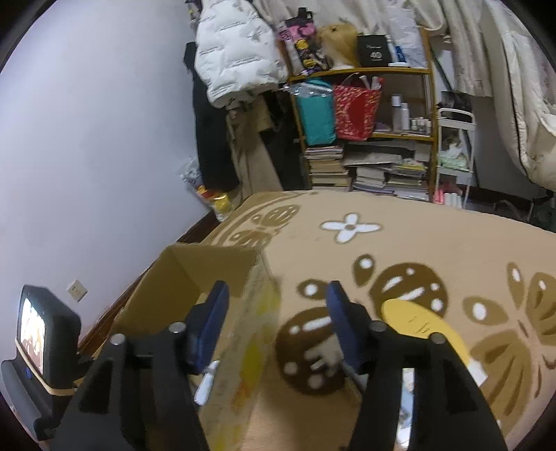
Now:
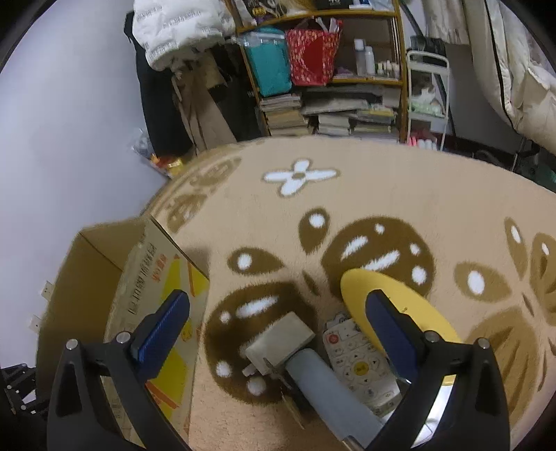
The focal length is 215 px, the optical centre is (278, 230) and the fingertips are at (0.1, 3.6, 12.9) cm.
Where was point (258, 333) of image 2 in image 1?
[320, 342]
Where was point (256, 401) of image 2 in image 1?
[314, 393]
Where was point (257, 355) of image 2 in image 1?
[318, 358]
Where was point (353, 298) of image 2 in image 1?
[391, 319]
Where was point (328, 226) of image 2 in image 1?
[374, 268]
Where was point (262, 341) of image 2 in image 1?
[323, 348]
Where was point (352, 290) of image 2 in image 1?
[391, 313]
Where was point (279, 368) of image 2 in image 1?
[335, 369]
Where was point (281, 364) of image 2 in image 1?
[337, 365]
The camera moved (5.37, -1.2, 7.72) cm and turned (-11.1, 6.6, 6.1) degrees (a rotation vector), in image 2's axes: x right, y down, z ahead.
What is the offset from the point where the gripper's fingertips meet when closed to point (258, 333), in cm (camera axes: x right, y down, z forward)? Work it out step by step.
In image 1: (320, 342)
Lens distortion: too large to triangulate
Depth: about 18.0 cm
Right of the camera: about -1.8 cm
Down from the camera: about 9.5 cm
Offset = (right, down, depth) - fingertips = (-1.8, 9.5, 18.0) - (0.1, 3.6, 12.9) = (-1.9, 5.9, 5.1) cm
If I closed now, would that point be between the fingertips? no
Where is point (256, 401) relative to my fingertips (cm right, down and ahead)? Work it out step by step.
In image 1: (314, 393)
Lens distortion: large, but it mostly cancels out here
Without the rotation = (314, 393) rotated by (11.1, -6.6, -6.1) degrees = (299, 331)
Shift in y = 331 - 401 = -70 px
Pixels from centre = 331 - 230 = 101 px
Depth = (focal length * move down - pixels from centre * move ahead) / shift = (215 * (-1.2) - 101 * 7.72) / (-70) = (-258 - 779.72) / (-70) = -1037.72 / (-70) = 14.8 cm
Right of the camera: about -2.0 cm
Down from the camera: about 15.6 cm
Offset = (right, down, depth) - fingertips = (-2.0, 15.6, 14.8) - (0.1, 3.6, 12.9) = (-2.1, 12.0, 1.9) cm
If I closed now, would that point be between the fingertips? no
